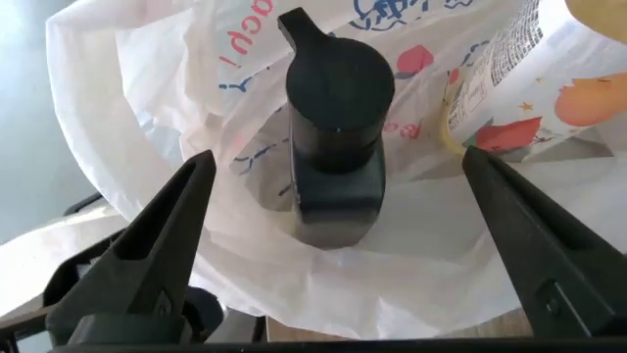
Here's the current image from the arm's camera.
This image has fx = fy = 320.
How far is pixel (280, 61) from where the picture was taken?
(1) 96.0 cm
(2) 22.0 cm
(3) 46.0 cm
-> (2)
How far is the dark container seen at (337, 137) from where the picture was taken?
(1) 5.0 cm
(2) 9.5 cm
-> (2)
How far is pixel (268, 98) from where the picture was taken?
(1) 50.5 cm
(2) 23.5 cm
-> (2)
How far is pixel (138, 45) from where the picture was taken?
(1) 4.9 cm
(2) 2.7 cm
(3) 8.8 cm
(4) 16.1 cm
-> (4)
